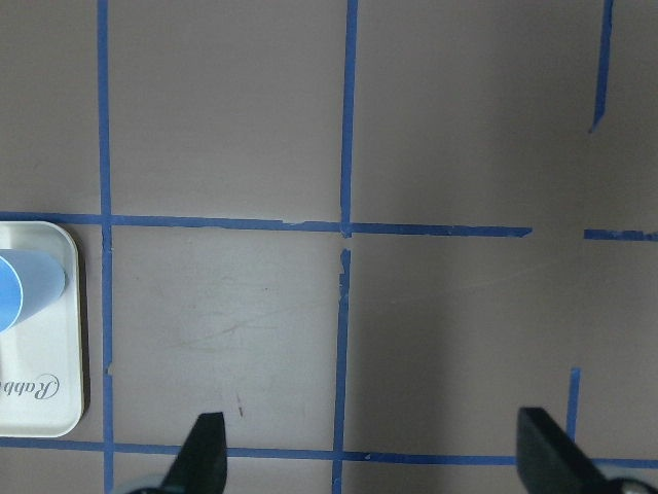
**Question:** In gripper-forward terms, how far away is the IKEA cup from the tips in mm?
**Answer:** Approximately 258 millimetres

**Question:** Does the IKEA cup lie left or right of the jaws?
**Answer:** Left

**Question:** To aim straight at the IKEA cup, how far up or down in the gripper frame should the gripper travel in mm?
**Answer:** Up: 5 millimetres

